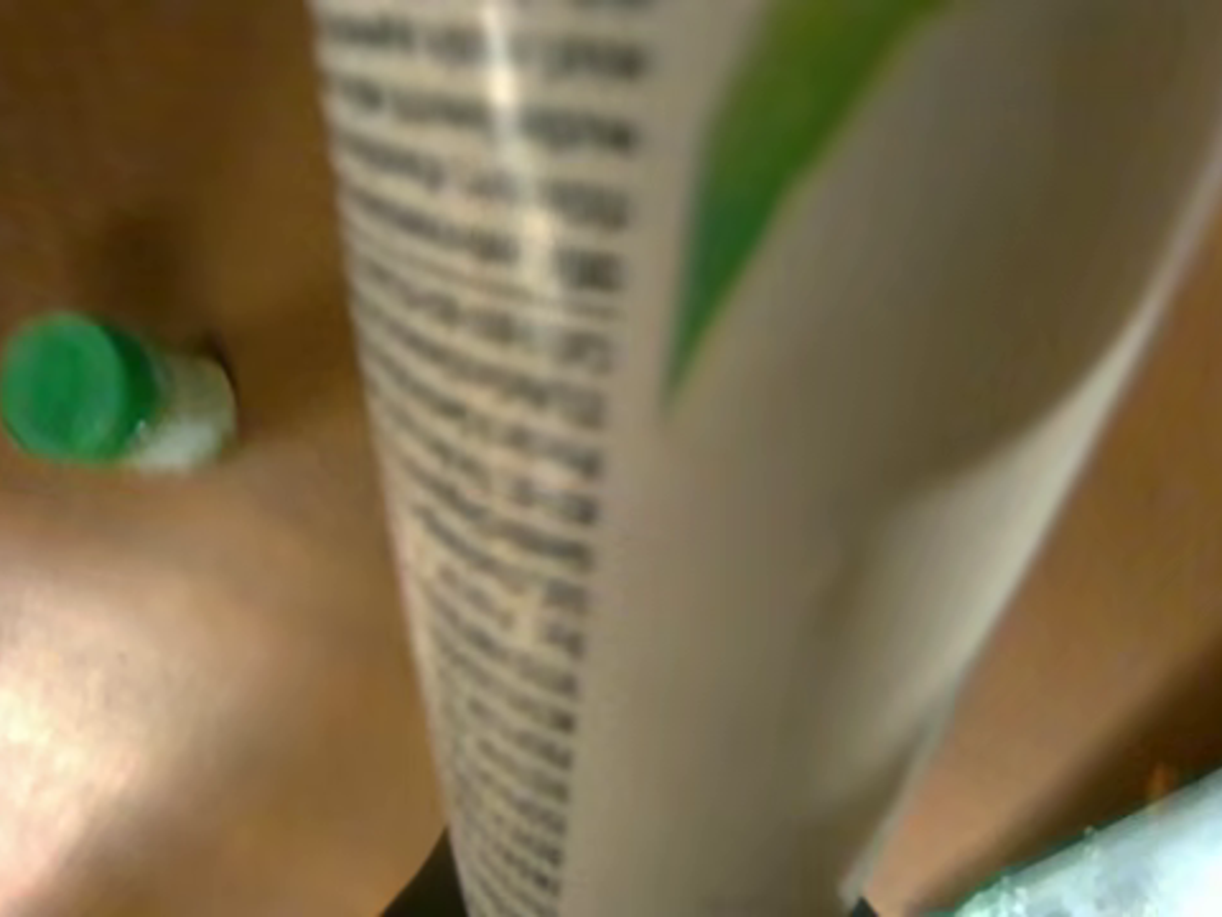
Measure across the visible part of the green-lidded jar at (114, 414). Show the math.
Physical size ≈ 6.2 cm
Opposite edges: (108, 465), (125, 331)
Size in the image = √((125 − 108)² + (465 − 331)²) = 135 px
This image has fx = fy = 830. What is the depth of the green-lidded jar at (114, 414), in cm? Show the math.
Depth = focal length × physical size ÷ size in the image = 830 × 6.2 ÷ 135 = 38.1 cm
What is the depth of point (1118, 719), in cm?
36.3
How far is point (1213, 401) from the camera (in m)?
0.37
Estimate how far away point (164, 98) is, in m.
0.48
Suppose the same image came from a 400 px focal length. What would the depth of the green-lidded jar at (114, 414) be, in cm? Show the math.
Depth = focal length × physical size ÷ size in the image = 400 × 6.2 ÷ 135 = 18.4 cm
